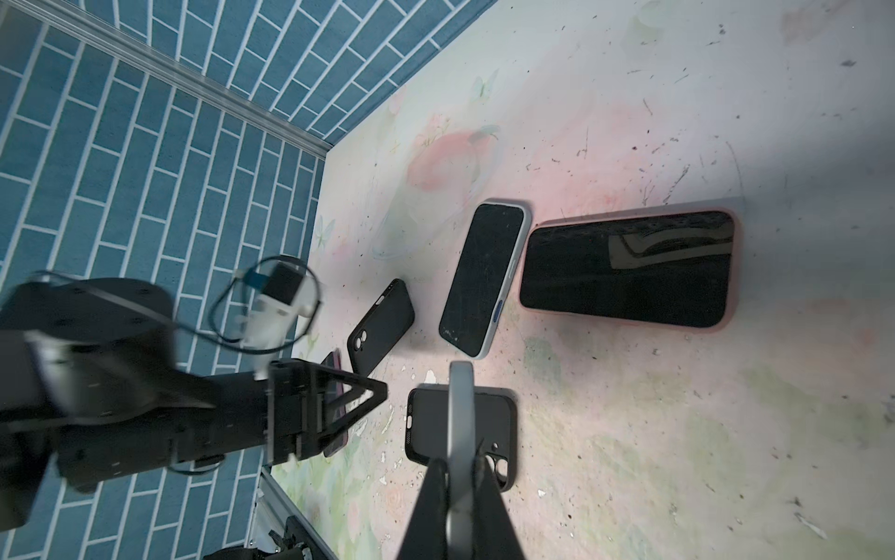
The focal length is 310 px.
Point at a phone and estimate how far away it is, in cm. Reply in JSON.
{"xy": [501, 218], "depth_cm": 31.9}
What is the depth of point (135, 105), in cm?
59.1
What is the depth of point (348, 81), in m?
0.62
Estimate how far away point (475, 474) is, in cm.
8.4
